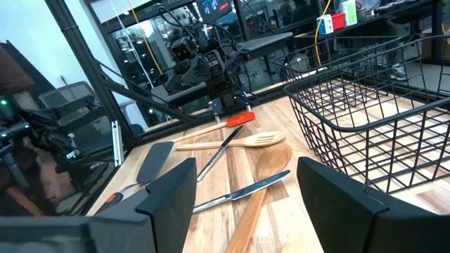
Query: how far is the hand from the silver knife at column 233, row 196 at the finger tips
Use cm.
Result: 26.3 cm.
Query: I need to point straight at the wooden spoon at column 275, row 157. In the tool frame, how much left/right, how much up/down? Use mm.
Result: Right: 75 mm, down: 145 mm.
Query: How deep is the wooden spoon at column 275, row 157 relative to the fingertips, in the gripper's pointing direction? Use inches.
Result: 10.9 in.
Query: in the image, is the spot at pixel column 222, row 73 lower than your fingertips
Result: No.
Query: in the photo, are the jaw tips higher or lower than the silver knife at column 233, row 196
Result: Higher.
